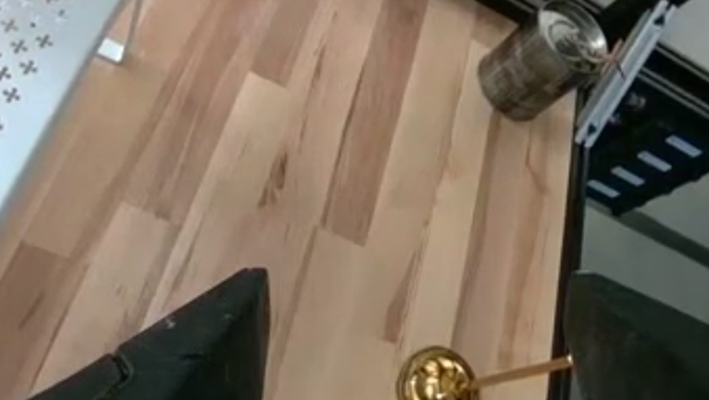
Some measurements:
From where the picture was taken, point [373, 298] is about 516 millimeters away.
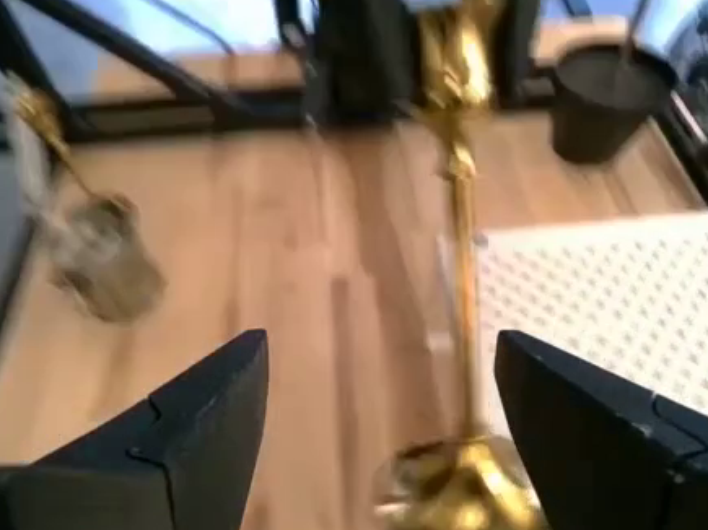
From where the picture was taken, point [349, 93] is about 627 millimeters away.
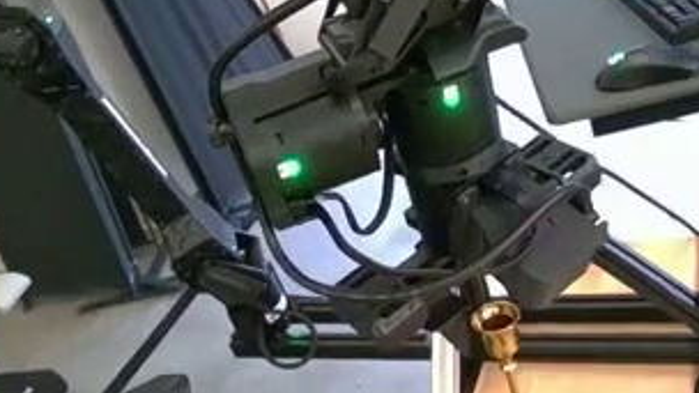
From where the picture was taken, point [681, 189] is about 2081 millimeters away.
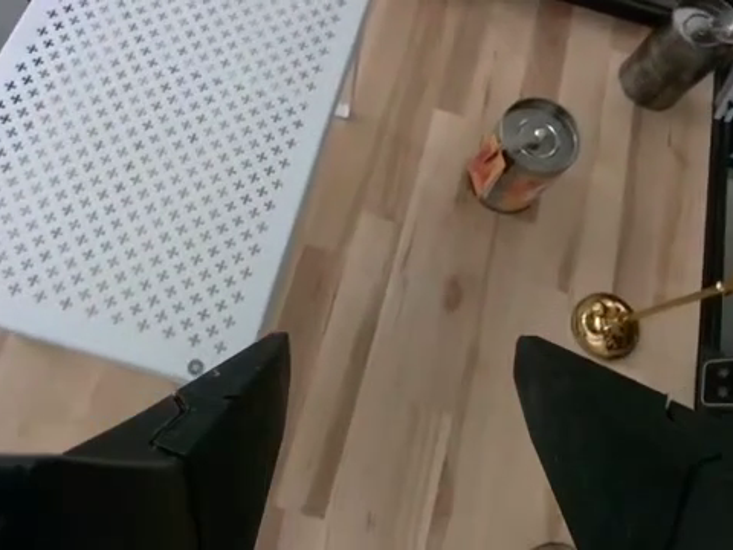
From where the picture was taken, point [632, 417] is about 69 millimeters away.
